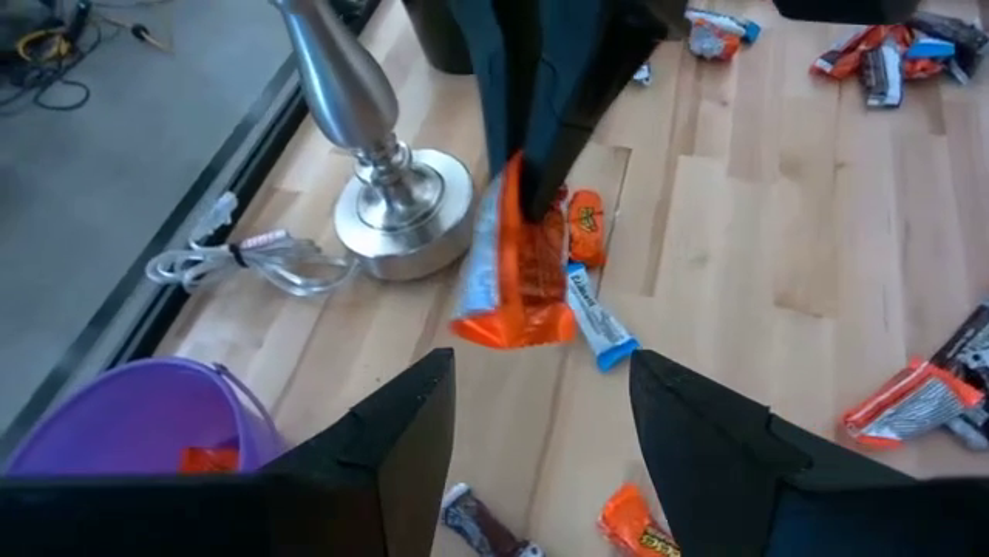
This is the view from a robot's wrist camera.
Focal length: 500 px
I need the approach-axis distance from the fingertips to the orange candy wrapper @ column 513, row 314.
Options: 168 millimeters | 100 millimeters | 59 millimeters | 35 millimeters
35 millimeters
